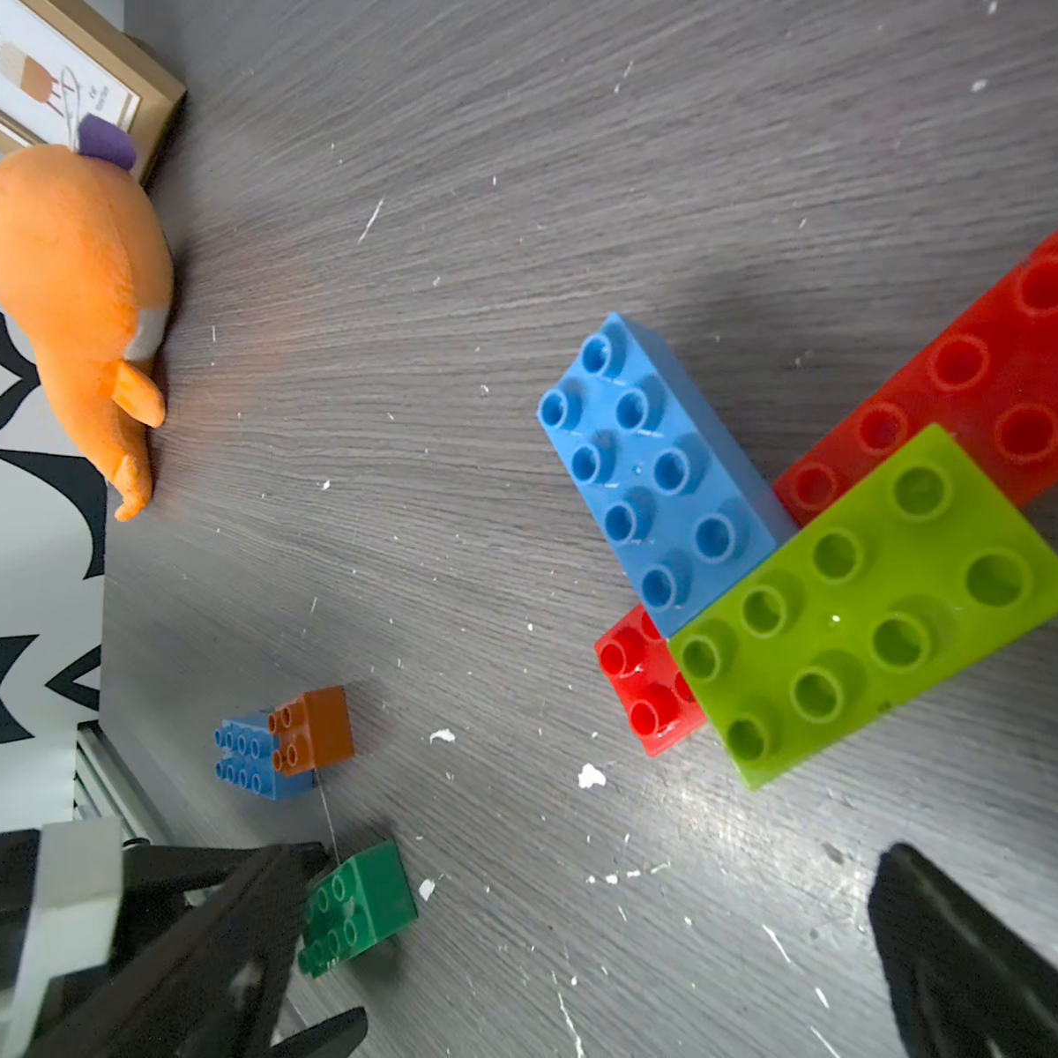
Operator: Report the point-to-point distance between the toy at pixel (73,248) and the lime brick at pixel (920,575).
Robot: approximately 504mm
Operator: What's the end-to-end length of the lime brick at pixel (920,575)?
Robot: approximately 60mm
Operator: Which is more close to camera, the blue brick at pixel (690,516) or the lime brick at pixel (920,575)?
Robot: the lime brick
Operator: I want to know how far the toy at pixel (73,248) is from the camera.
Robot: approximately 373mm
